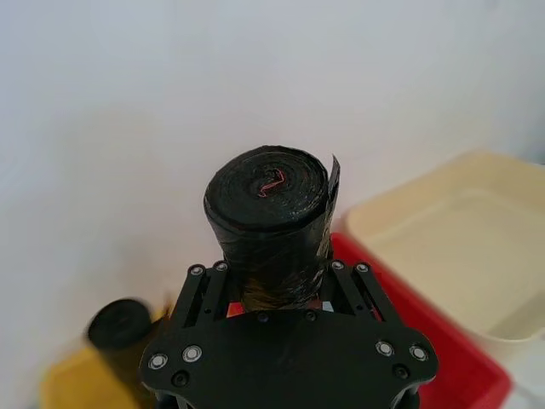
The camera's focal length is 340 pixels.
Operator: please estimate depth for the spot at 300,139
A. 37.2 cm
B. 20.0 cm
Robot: A
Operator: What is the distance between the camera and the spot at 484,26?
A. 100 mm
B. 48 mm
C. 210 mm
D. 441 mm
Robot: D
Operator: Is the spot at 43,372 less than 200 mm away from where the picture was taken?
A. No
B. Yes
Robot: A
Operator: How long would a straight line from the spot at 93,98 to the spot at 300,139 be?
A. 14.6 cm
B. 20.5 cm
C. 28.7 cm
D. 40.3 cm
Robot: B
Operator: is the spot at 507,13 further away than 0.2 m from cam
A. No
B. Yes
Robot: B
